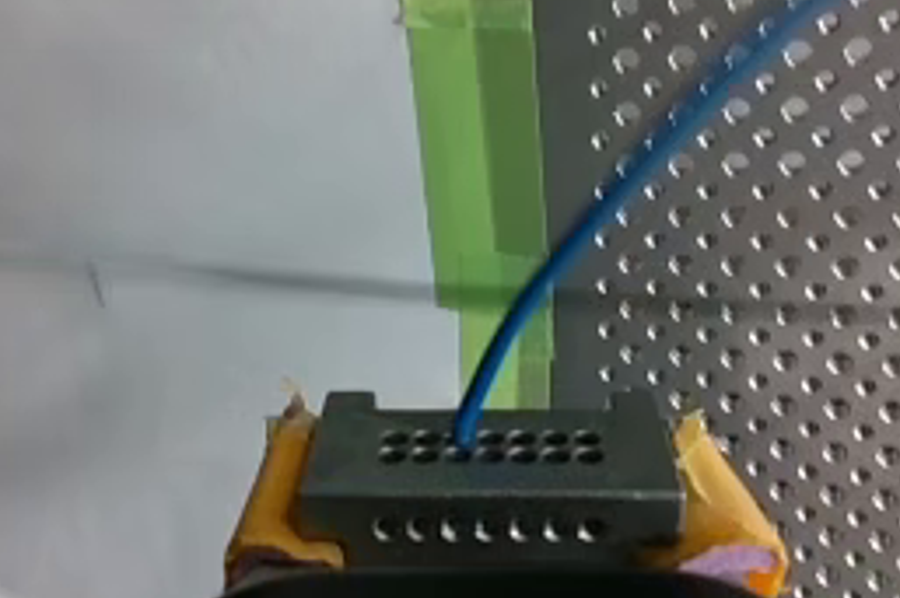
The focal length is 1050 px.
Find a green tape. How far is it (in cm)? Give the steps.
Pixel: (464, 117)
Endpoints: (419, 119), (538, 112)
Size in pixels = √((538 - 419)² + (119 - 112)²) = 119 px
Actual size ≈ 4.8 cm
Depth = focal length · actual size / size in pixels = 1050 · 4.8 / 119 = 42.4 cm
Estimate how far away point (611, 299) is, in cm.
42.9
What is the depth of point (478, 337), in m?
0.45
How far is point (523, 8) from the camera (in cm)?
39.4
